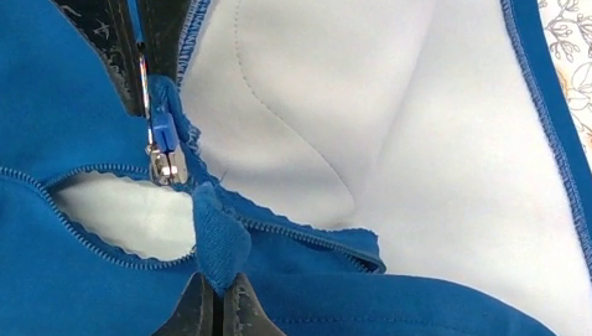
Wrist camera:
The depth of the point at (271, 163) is 21.8 cm.
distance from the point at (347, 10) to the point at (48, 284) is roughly 20.3 cm
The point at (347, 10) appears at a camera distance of 25.3 cm.
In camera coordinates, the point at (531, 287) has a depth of 33.4 cm.
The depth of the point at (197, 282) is 13.0 cm.
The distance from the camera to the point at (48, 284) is 26.7 cm.
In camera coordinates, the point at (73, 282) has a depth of 27.1 cm.
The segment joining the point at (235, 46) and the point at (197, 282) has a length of 11.7 cm.
